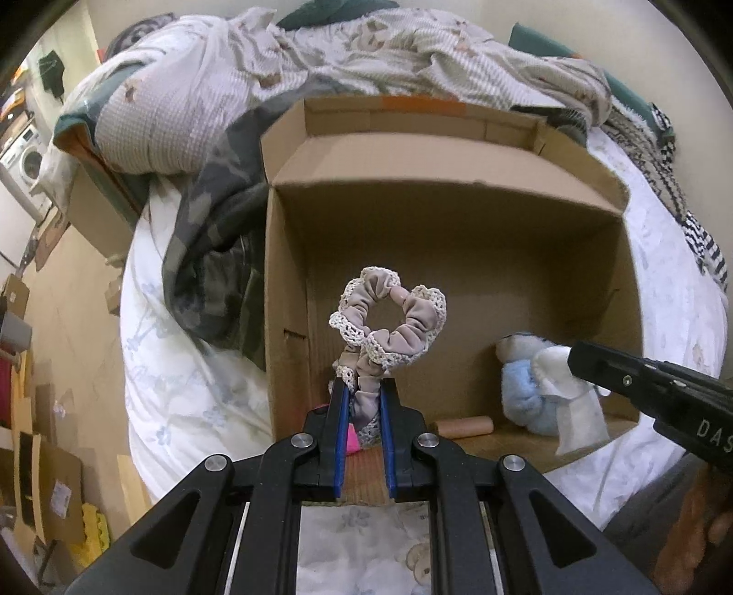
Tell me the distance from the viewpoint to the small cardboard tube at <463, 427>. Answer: About 21.4 cm.
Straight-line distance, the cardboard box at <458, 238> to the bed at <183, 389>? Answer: About 29.5 cm apart.
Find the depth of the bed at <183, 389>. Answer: Depth: 22.4 cm.
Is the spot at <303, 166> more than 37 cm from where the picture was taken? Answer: No.
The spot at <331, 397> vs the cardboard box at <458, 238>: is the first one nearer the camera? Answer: Yes.
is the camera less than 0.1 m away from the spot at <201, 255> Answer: No.
